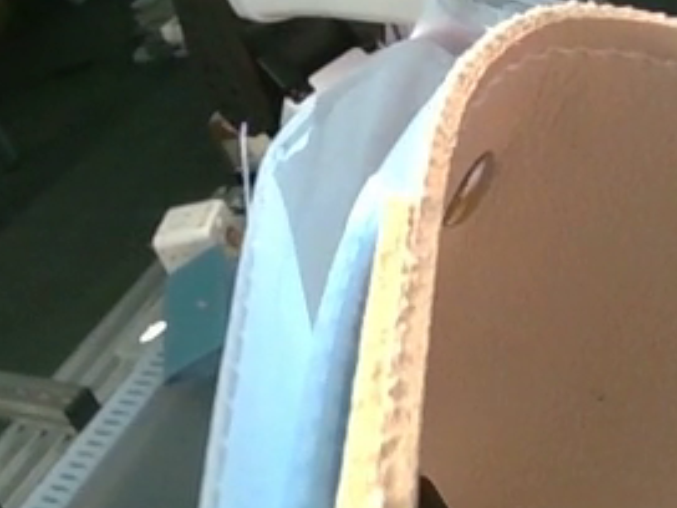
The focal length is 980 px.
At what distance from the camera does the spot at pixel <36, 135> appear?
146.9 inches
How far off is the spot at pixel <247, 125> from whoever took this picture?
19.8 inches
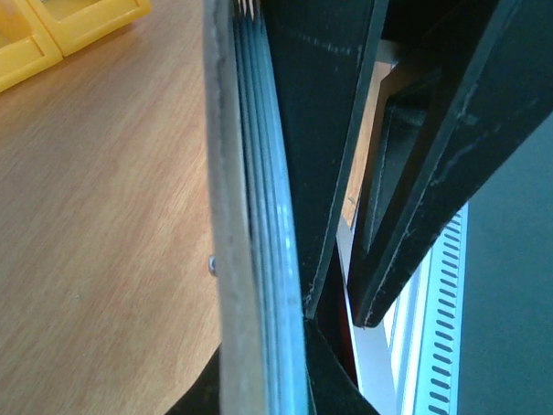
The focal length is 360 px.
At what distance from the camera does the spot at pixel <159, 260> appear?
12.1 inches
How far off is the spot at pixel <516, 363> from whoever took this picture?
13.7 inches
